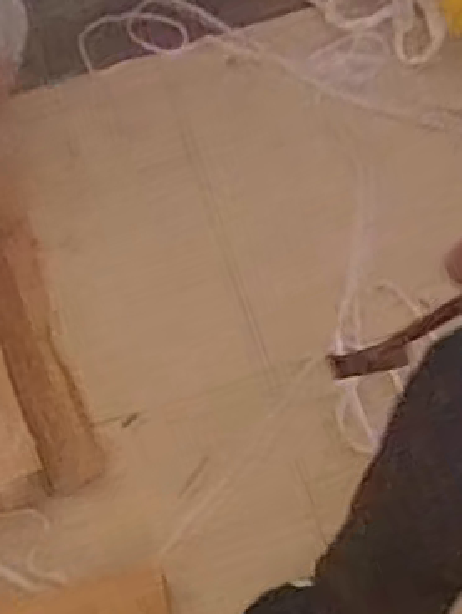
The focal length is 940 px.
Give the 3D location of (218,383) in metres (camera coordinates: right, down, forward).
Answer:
(-0.019, 0.116, 1.405)

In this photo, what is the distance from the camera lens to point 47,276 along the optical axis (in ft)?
4.66

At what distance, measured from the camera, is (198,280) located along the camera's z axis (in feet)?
4.79

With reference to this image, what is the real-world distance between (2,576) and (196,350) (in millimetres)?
437

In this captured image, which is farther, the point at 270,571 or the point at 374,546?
the point at 270,571

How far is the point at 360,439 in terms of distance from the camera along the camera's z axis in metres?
1.23

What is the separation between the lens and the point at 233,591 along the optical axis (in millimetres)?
1279

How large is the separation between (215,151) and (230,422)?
43.8 centimetres

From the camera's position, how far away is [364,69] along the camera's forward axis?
1552 millimetres

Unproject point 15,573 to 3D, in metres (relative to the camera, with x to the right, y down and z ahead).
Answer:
(-0.296, 0.366, 1.253)

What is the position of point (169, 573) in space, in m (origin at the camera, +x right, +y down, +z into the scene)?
(-0.085, 0.370, 1.277)

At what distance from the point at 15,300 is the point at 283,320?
40.4 cm

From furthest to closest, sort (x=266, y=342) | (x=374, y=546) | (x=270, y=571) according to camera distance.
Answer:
(x=266, y=342) → (x=270, y=571) → (x=374, y=546)

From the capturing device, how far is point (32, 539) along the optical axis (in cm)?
127.3

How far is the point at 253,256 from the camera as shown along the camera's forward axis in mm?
1485

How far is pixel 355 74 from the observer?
1552 mm

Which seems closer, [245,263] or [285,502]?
[285,502]

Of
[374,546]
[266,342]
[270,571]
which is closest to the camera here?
[374,546]

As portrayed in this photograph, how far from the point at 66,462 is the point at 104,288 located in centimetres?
28.1

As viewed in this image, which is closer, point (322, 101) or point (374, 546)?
point (374, 546)

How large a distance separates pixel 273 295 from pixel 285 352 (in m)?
0.10

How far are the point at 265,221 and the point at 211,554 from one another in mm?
529

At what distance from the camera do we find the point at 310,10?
158.0 cm
